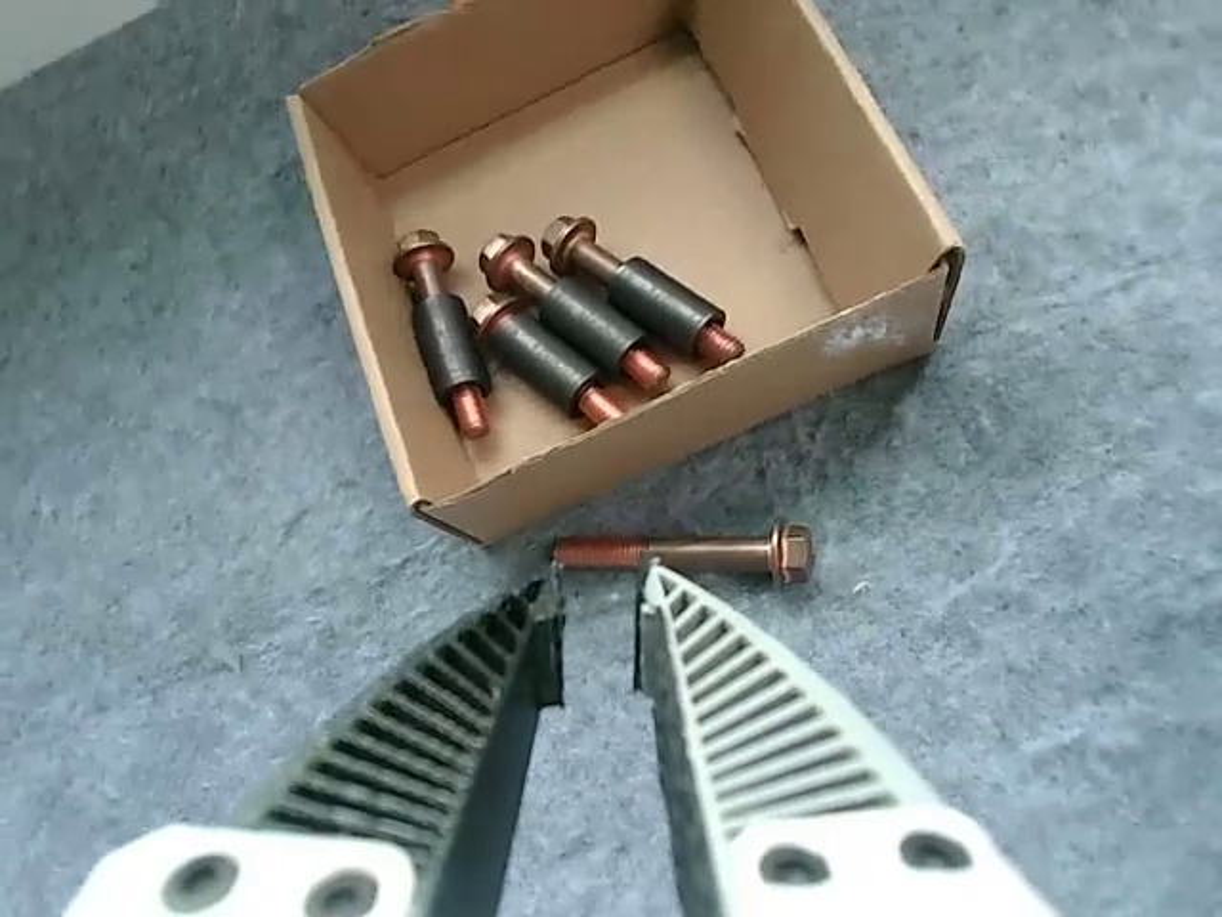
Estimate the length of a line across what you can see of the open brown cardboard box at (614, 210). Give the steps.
Real size ≈ 15.3 cm
Edge pixels: (350, 325), (873, 99)
Size in pixels = √((873 − 350)² + (325 − 99)²) = 570 px
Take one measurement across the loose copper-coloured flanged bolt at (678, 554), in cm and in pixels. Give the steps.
Real size ≈ 7.8 cm
Edge pixels: (550, 554), (814, 554)
Size in pixels = 814 − 550 = 264 px
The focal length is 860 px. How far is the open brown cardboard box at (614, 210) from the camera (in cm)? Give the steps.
Depth = focal length × real size / size in pixels = 860 × 15.3 / 570 = 23.1 cm
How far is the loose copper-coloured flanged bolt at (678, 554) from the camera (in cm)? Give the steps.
Depth = focal length × real size / size in pixels = 860 × 7.8 / 264 = 25.4 cm
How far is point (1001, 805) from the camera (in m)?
0.216
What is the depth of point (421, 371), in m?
0.273
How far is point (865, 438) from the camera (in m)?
0.250
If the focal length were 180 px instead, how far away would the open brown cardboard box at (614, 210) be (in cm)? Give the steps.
Depth = focal length × real size / size in pixels = 180 × 15.3 / 570 = 4.8 cm
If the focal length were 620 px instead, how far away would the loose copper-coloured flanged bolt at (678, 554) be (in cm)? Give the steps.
Depth = focal length × real size / size in pixels = 620 × 7.8 / 264 = 18.3 cm
